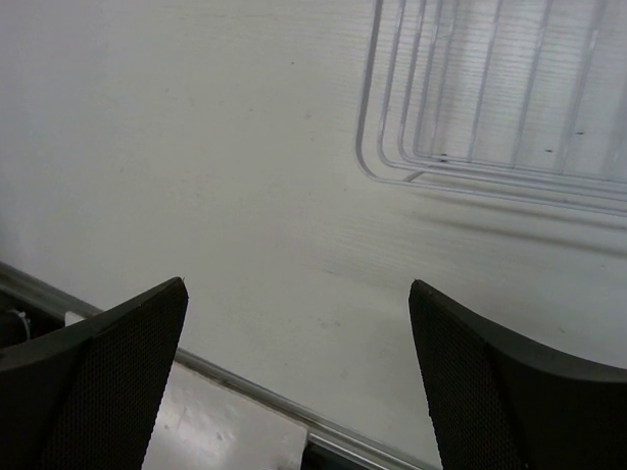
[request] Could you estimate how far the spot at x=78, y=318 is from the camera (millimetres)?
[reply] 574 mm
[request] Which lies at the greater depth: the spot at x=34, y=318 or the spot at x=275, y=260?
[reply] the spot at x=34, y=318
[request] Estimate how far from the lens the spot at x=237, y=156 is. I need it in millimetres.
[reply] 420 mm
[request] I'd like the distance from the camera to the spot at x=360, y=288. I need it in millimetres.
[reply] 379 mm
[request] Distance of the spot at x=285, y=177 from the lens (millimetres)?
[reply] 399 mm
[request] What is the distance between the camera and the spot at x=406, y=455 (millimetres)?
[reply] 383 mm
